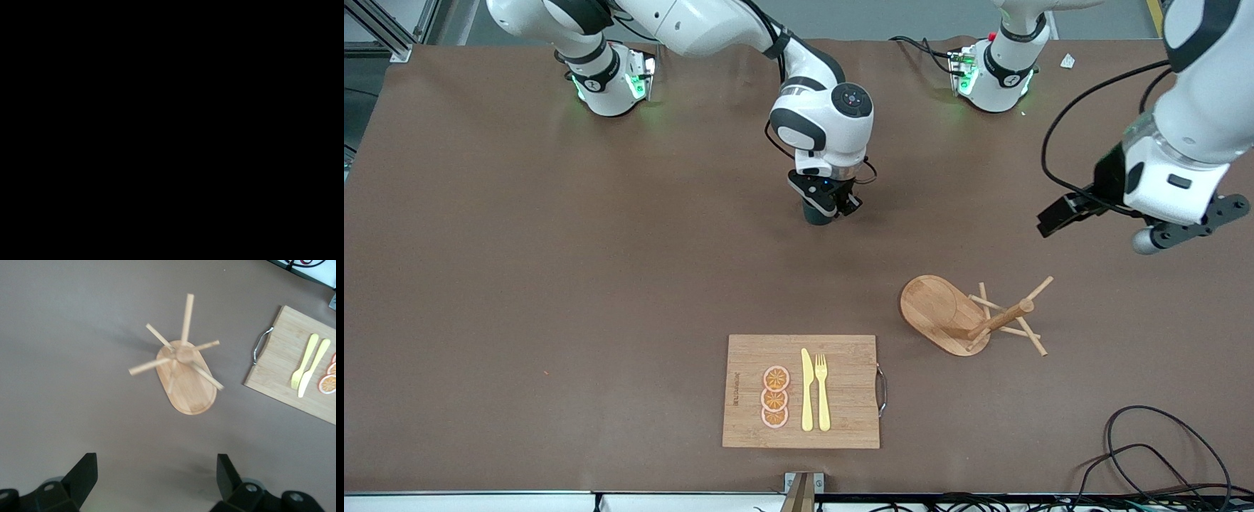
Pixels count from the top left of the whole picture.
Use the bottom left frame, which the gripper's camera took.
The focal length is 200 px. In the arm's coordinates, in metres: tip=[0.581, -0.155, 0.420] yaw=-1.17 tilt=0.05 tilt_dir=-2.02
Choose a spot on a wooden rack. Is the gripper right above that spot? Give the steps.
Wooden rack: pixel (186, 381)
Where the gripper would land: (160, 390)
Gap right in the picture ≈ 0.072 m
Gap up in the picture ≈ 0.028 m
Picture right, in the arm's axes = (cos(yaw), sin(yaw)) = (cos(-1.17), sin(-1.17)) = (0.390, -0.921)
Picture up, in the arm's axes = (-sin(yaw), cos(yaw)) = (0.921, 0.390)
Move = gap right × picture right + gap up × picture up = 0.072 × (0.390, -0.921) + 0.028 × (0.921, 0.390) = (0.054, -0.055) m
Goal = tip + move = (0.581, -0.155) + (0.054, -0.055) = (0.635, -0.210) m
Length of the move = √(0.054² + (-0.055)²) = 0.077 m
Lined up (within 0.02 m)? 0.077 ≥ 0.02, so no
